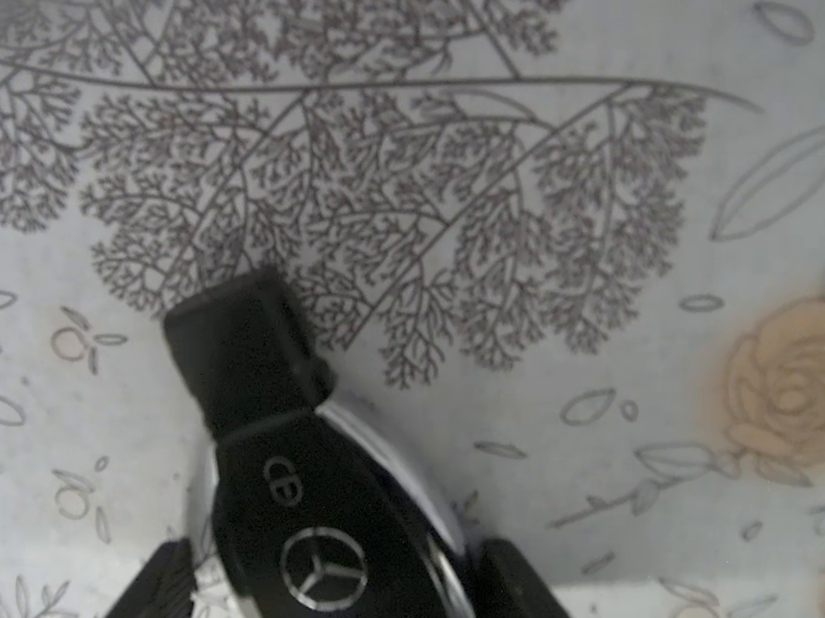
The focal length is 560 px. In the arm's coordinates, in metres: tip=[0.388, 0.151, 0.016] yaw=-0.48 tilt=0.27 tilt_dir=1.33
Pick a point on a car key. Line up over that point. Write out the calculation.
Car key: pixel (324, 532)
Going straight down, the gripper lands at: (335, 572)
Offset right in the picture: about -0.002 m
Offset up in the picture: about 0.014 m
Picture right, in the arm's axes = (cos(yaw), sin(yaw)) = (cos(-0.48), sin(-0.48)) = (0.887, -0.462)
Picture up, in the arm's axes = (-sin(yaw), cos(yaw)) = (0.462, 0.887)
Move = offset right * picture right + offset up * picture up = -0.002 * (0.887, -0.462) + 0.014 * (0.462, 0.887) = (0.005, 0.013) m
Target = tip + move = (0.388, 0.151) + (0.005, 0.013) = (0.393, 0.164) m
Length of the move = sqrt(0.005^2 + 0.013^2) = 0.014 m
Lined up before the move (within 0.02 m)? 0.014 < 0.02, so yes
